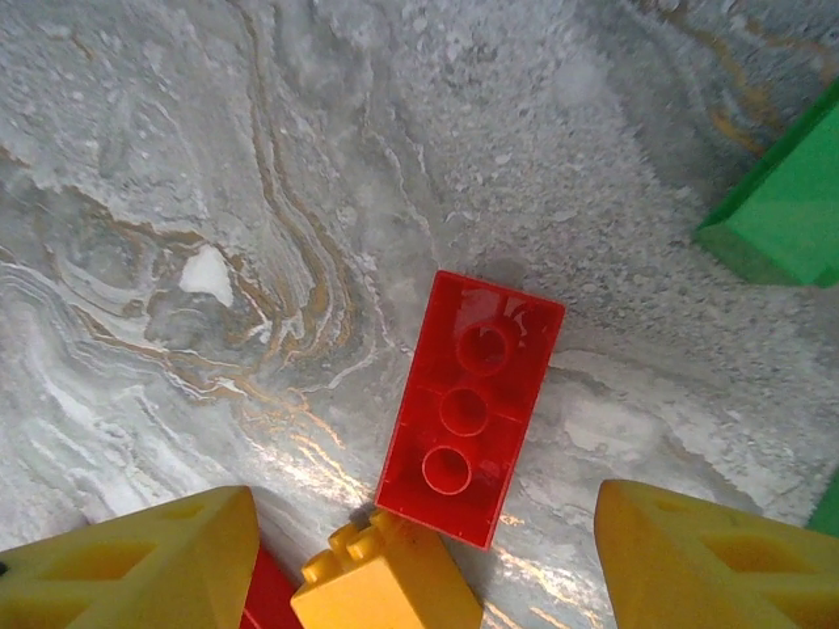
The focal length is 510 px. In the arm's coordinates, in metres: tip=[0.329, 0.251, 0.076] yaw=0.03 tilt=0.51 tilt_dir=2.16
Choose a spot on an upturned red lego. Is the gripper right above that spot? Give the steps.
Upturned red lego: pixel (469, 406)
Where the gripper would land: (467, 453)
Error right in the picture: about 0.000 m
Error up in the picture: about 0.012 m
Picture right, in the arm's axes = (cos(yaw), sin(yaw)) = (cos(0.03), sin(0.03)) = (1.000, 0.030)
Picture up, in the arm's axes = (-sin(yaw), cos(yaw)) = (-0.030, 1.000)
Move = error right * picture right + error up * picture up = 0.000 * (1.000, 0.030) + 0.012 * (-0.030, 1.000) = (0.000, 0.012) m
New position = tip + move = (0.329, 0.251) + (0.000, 0.012) = (0.329, 0.263) m
Length of the move = sqrt(0.000^2 + 0.012^2) = 0.012 m
Lined up (within 0.02 m)? 0.012 < 0.02, so yes
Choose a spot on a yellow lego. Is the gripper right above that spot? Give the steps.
Yellow lego: pixel (387, 583)
Where the gripper would land: (467, 453)
Error right in the picture: about -0.019 m
Error up in the picture: about -0.031 m
Picture right, in the arm's axes = (cos(yaw), sin(yaw)) = (cos(0.03), sin(0.03)) = (1.000, 0.030)
Picture up, in the arm's axes = (-sin(yaw), cos(yaw)) = (-0.030, 1.000)
Move = error right * picture right + error up * picture up = -0.019 * (1.000, 0.030) + (-0.031) * (-0.030, 1.000) = (-0.018, -0.032) m
New position = tip + move = (0.329, 0.251) + (-0.018, -0.032) = (0.311, 0.219) m
Length of the move = sqrt((-0.018)^2 + (-0.032)^2) = 0.037 m
Lined up (within 0.02 m)? 0.037 >= 0.02, so no
